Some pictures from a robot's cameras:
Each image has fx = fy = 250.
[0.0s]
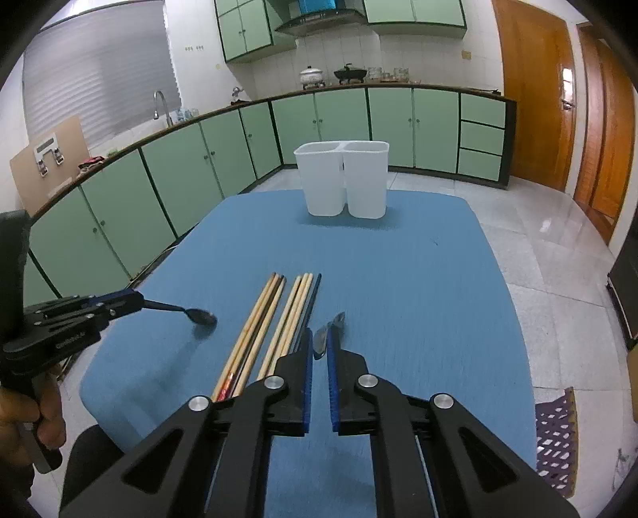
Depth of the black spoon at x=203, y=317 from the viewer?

That's 10.8 in.

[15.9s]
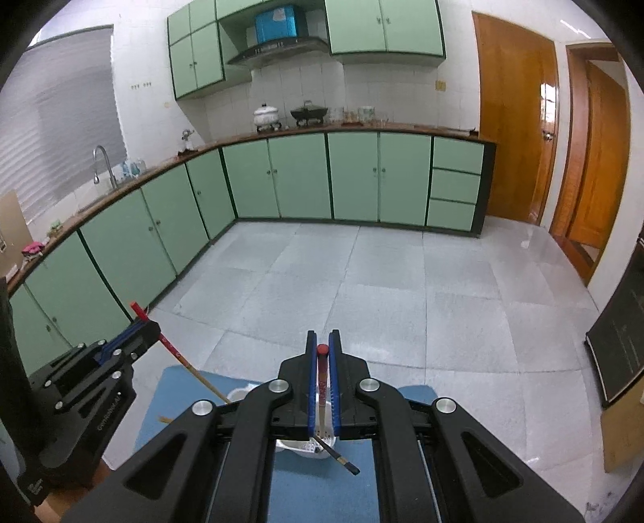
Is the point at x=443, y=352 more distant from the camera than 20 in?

Yes.

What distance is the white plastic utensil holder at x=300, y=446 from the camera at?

It's roughly 9.7 in from the lens.

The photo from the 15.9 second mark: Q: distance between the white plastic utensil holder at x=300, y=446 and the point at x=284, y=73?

Straight line: 99.4 in.

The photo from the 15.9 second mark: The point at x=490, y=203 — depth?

About 75.6 in.

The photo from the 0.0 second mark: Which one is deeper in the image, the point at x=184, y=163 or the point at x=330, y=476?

The point at x=184, y=163 sits farther back.

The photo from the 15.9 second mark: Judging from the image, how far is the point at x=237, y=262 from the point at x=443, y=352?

approx 56.3 in

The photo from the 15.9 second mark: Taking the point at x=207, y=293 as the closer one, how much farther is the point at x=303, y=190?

Depth difference is 16.2 in.

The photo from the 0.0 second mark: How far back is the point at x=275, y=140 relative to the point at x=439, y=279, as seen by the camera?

It's 72.5 in deeper.

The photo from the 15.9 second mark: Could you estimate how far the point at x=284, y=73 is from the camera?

Estimated at 66.4 in.

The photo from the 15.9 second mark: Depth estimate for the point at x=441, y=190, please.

Estimated at 60.5 in.

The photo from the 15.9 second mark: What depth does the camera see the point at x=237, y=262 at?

66.7 in, roughly.

